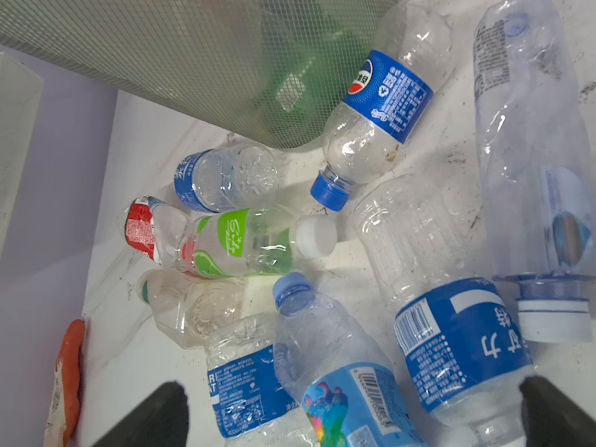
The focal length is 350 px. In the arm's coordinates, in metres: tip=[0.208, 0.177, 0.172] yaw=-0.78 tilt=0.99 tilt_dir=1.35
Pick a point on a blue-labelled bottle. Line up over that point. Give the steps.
Blue-labelled bottle: pixel (462, 342)
Where the gripper would land: (475, 361)
Error right in the picture ≈ -0.006 m
Error up in the picture ≈ 0.007 m
Picture right, in the arm's axes = (cos(yaw), sin(yaw)) = (cos(-0.78), sin(-0.78)) = (0.711, -0.703)
Picture up, in the arm's axes = (-sin(yaw), cos(yaw)) = (0.703, 0.711)
Move = error right × picture right + error up × picture up = -0.006 × (0.711, -0.703) + 0.007 × (0.703, 0.711) = (0.001, 0.009) m
New position = tip + move = (0.208, 0.177) + (0.001, 0.009) = (0.209, 0.186) m
Length of the move = √(0.001² + 0.009²) = 0.009 m
Already lined up (within 0.02 m)? 0.009 < 0.02, so yes
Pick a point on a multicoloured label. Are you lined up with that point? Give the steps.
Multicoloured label: pixel (353, 413)
Where the gripper would land: (475, 361)
Error right in the picture ≈ -0.061 m
Error up in the picture ≈ -0.025 m
Picture right, in the arm's axes = (cos(yaw), sin(yaw)) = (cos(-0.78), sin(-0.78)) = (0.711, -0.703)
Picture up, in the arm's axes = (-sin(yaw), cos(yaw)) = (0.703, 0.711)
Move = error right × picture right + error up × picture up = -0.061 × (0.711, -0.703) + (-0.025) × (0.703, 0.711) = (-0.061, 0.025) m
New position = tip + move = (0.208, 0.177) + (-0.061, 0.025) = (0.147, 0.202) m
Length of the move = √((-0.061)² + 0.025²) = 0.066 m
Lined up (within 0.02 m)? 0.066 ≥ 0.02, so no
